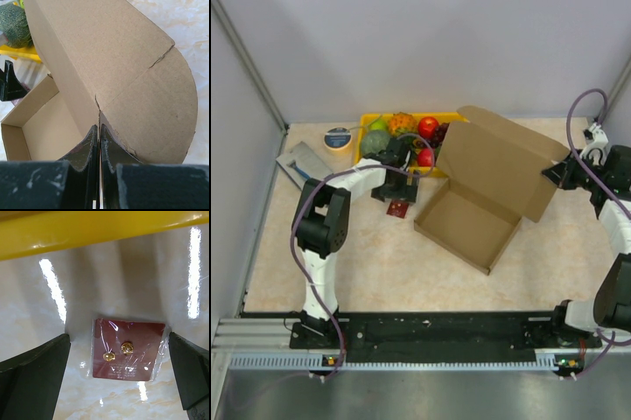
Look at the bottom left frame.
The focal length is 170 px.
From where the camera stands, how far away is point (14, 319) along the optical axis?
5.89 inches

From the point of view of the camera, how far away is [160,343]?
0.150 m

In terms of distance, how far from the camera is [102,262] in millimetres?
120

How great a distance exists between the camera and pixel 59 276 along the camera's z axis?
0.419ft

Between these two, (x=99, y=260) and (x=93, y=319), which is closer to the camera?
(x=99, y=260)

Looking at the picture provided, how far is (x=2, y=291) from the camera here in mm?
137

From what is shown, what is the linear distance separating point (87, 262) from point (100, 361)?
9.2 cm

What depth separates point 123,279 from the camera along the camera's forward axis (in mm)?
125

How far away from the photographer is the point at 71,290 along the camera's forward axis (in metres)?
0.133

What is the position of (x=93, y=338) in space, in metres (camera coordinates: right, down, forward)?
(-0.009, 0.021, 0.152)

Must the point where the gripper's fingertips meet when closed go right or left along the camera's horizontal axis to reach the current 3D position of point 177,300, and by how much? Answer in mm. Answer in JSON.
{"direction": "right", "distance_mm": 45}

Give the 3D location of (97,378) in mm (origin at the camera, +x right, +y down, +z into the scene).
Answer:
(-7, 65, 177)

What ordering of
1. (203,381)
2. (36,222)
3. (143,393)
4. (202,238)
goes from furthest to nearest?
(143,393)
(202,238)
(203,381)
(36,222)

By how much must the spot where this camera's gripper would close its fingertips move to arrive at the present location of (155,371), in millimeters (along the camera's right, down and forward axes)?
(39, 36, 18)

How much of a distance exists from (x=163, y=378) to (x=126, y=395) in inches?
1.84

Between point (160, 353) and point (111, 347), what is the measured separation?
1.82 inches

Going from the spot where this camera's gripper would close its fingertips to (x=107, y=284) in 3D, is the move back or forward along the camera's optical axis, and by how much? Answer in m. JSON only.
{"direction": "back", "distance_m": 0.021}

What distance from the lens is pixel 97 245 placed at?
4.53 inches

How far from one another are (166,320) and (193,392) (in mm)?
60

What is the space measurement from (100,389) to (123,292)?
0.372ft

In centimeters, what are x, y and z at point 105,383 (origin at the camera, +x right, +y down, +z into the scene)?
(0.1, 7.2, 18.0)

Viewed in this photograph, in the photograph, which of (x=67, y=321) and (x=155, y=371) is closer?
(x=67, y=321)

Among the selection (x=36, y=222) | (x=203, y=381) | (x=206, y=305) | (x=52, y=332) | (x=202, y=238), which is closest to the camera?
(x=36, y=222)

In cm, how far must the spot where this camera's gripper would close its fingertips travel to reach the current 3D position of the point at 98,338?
1.7

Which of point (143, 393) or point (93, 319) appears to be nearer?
point (93, 319)

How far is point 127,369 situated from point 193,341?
0.067 meters

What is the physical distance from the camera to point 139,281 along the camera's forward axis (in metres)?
0.124
